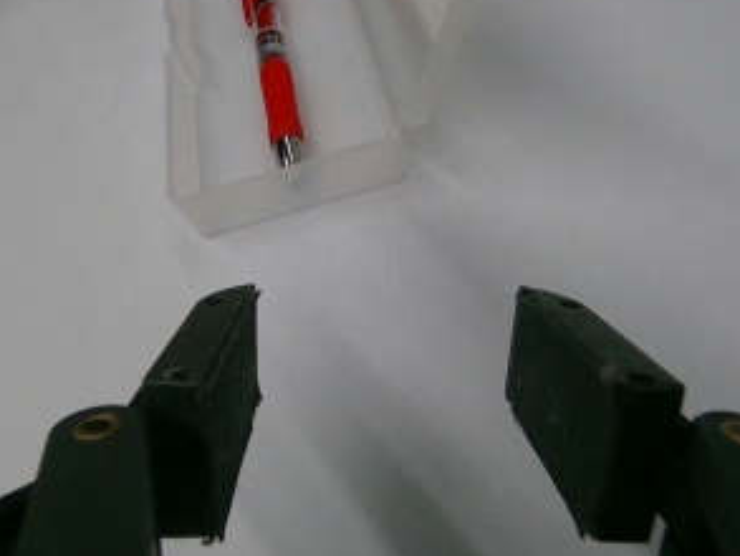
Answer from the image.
Prompt: i need the depth for the case @ (301, 173)
Use cm. Just the number.
Response: 16.0

Prompt: Depth comparison between pixel (238, 251) and pixel (261, 39): which is farther?
Response: pixel (261, 39)

Prompt: need distance the pen @ (268, 69) to the case @ (301, 173)
Use cm. Just the number.
Response: 5.6

Prompt: Measure the straight-line distance from pixel (607, 377) to pixel (438, 59). Use cm. Just the number.
Response: 10.2

